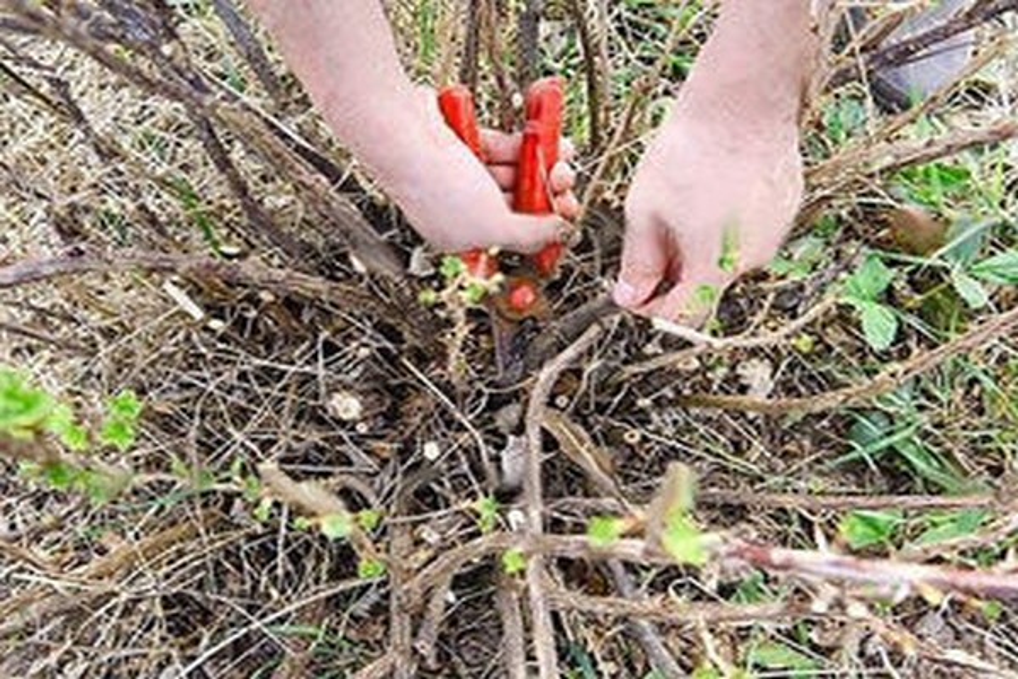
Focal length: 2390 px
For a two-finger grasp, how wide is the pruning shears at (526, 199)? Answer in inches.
2.5 inches

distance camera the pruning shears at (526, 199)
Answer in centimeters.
152.3 centimeters

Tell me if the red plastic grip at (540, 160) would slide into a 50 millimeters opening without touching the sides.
yes

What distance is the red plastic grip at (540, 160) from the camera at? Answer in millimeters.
1520 millimeters

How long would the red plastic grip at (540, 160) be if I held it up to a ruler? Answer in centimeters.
12.3 centimeters

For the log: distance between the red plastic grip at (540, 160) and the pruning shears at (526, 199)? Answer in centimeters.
2.6 centimeters

